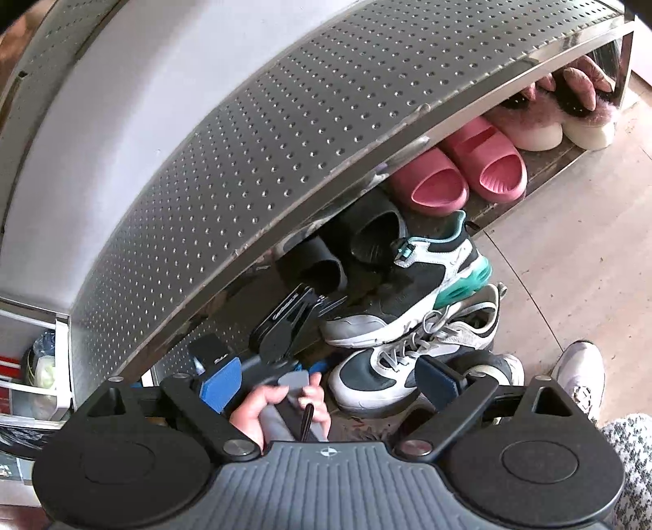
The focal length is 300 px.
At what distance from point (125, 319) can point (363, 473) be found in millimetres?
441

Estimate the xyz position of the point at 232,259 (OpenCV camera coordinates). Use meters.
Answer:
(-0.094, -0.021, 0.280)

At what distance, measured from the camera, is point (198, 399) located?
0.07 meters

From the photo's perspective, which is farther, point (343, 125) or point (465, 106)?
point (343, 125)

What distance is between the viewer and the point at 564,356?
36.0 centimetres

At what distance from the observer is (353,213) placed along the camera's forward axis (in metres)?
0.46

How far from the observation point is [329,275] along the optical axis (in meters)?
0.48

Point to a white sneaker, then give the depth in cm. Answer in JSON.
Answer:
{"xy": [579, 379], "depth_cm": 32.9}

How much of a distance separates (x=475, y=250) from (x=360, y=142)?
0.722 feet

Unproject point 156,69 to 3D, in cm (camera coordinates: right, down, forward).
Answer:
(-24.8, -30.2, 29.6)

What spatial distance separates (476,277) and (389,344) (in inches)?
5.64

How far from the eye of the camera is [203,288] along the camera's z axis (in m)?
0.29

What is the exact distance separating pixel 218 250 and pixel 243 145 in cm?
13.5

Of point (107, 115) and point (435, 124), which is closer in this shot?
point (435, 124)

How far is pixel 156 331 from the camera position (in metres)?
0.32

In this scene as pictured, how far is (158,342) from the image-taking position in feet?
1.05

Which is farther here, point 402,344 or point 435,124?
point 402,344

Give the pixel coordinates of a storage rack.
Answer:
[37, 367]

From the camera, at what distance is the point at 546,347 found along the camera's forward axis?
37.9cm
